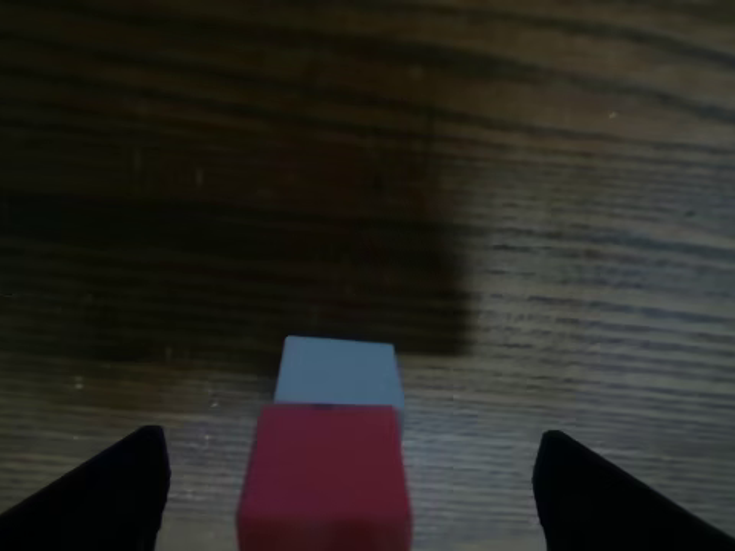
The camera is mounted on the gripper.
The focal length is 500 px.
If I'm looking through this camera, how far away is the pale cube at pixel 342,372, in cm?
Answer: It's about 10.7cm away.
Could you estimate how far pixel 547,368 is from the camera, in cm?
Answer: Looks like 12.6cm.
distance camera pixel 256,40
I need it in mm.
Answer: About 96mm from the camera.
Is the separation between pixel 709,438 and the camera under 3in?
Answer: no
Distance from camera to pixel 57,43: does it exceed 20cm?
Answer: no
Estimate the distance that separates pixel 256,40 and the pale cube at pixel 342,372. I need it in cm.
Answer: That's roughly 7.0cm.
